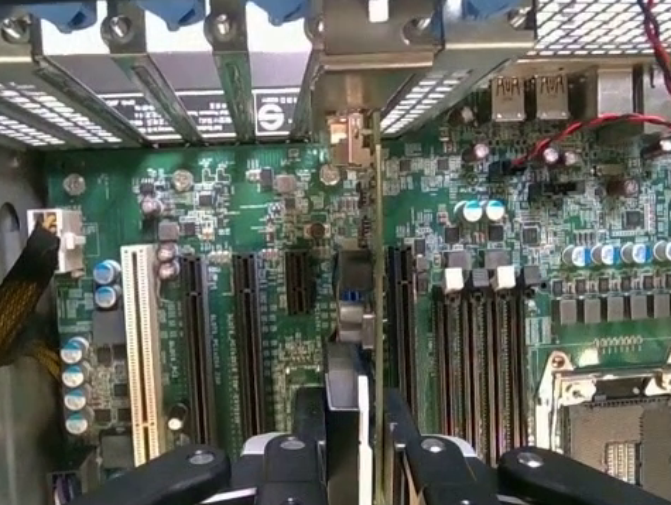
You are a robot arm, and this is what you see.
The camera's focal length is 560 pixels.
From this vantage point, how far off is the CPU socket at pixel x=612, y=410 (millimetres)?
The CPU socket at pixel x=612, y=410 sits about 240 mm away.
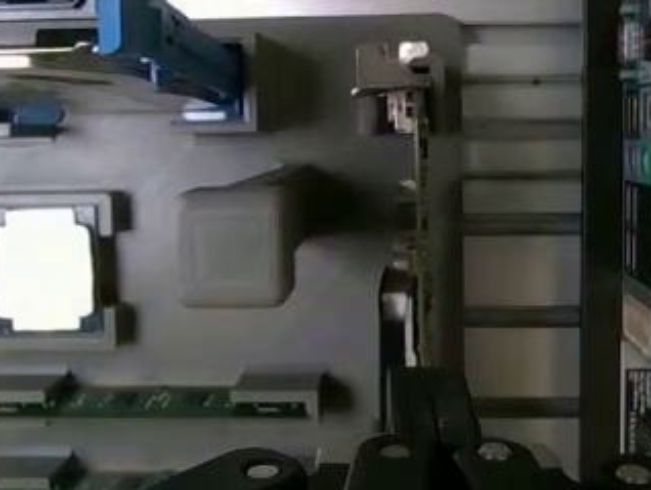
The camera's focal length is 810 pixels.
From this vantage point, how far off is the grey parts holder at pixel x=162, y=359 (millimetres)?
The grey parts holder at pixel x=162, y=359 sits about 352 mm away.
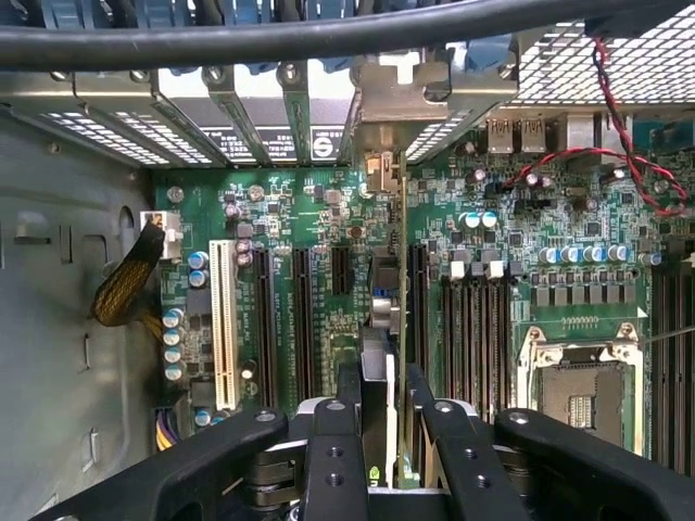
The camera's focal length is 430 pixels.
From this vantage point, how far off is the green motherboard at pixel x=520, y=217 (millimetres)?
The green motherboard at pixel x=520, y=217 sits about 236 mm away.
